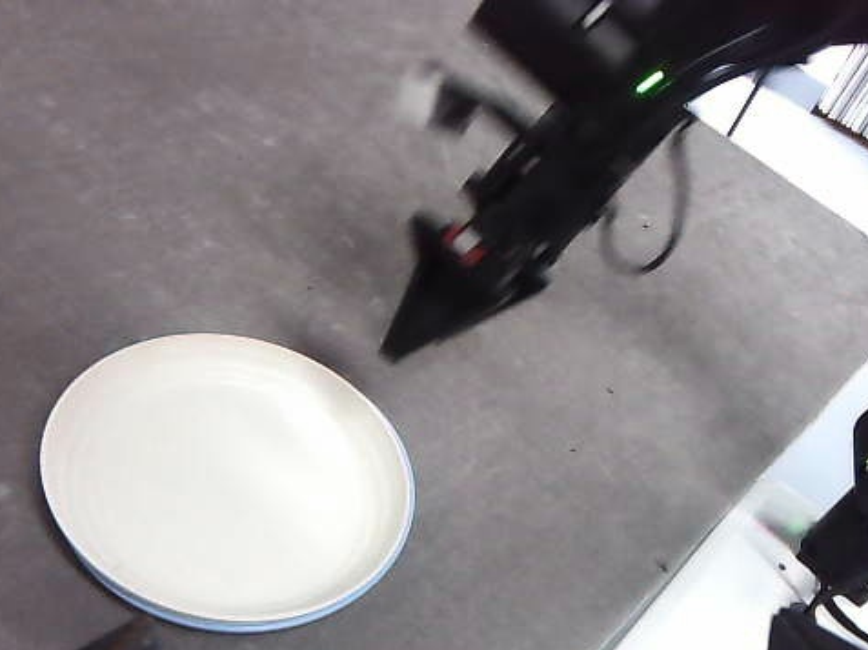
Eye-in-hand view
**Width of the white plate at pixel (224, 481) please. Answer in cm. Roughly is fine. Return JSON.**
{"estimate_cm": 21}

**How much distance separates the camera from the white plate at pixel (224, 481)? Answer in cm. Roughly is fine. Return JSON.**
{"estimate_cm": 49}

